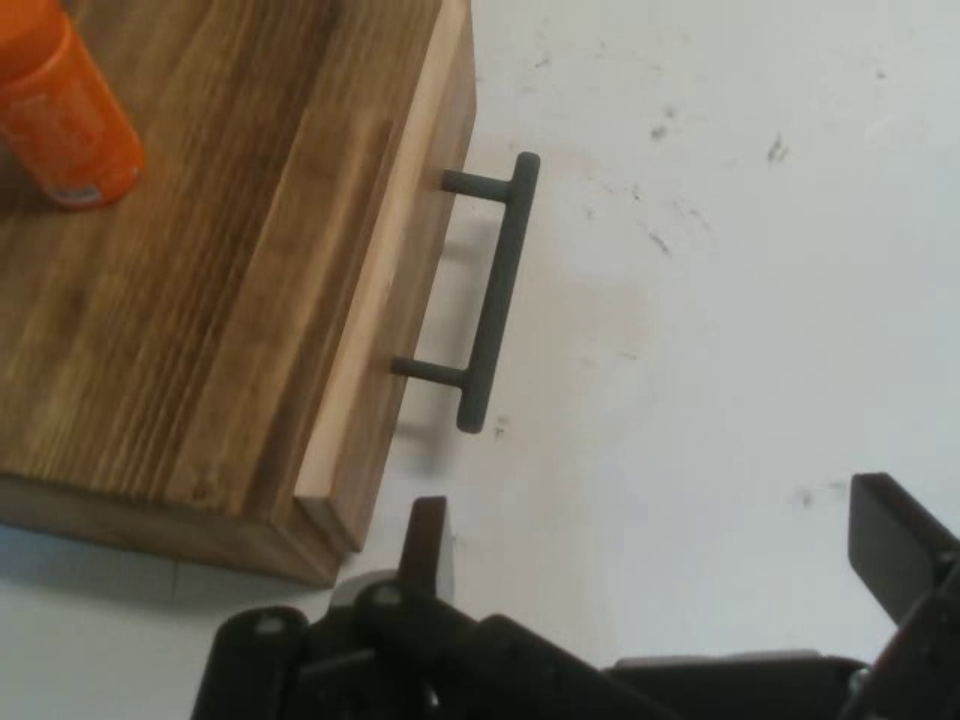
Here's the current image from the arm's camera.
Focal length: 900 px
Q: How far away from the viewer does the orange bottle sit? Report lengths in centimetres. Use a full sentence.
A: Relative to the camera, the orange bottle sits at a depth of 40.8 centimetres.
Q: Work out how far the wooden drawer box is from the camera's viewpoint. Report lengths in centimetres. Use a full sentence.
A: The wooden drawer box has a depth from the camera of 41.9 centimetres.
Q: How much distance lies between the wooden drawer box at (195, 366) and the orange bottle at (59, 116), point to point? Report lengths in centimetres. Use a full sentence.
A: The straight-line distance between the wooden drawer box at (195, 366) and the orange bottle at (59, 116) is 12.6 centimetres.
